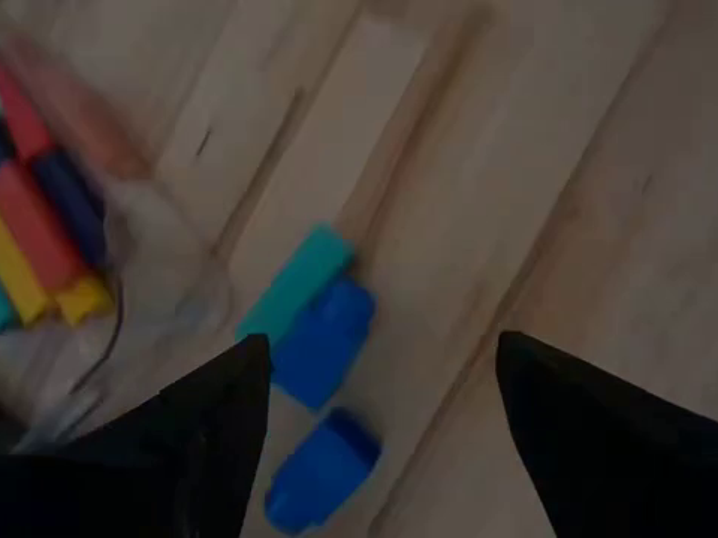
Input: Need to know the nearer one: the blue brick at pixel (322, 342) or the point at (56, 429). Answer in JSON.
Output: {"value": "blue brick at pixel (322, 342)"}
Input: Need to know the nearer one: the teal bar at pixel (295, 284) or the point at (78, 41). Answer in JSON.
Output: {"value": "teal bar at pixel (295, 284)"}
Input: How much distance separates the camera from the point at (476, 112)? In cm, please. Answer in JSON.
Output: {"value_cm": 24.3}
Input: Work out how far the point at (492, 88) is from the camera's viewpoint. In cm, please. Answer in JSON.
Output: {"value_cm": 24.2}
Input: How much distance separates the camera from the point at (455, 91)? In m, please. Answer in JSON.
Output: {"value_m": 0.246}
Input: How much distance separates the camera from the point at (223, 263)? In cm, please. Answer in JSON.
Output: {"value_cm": 26.9}
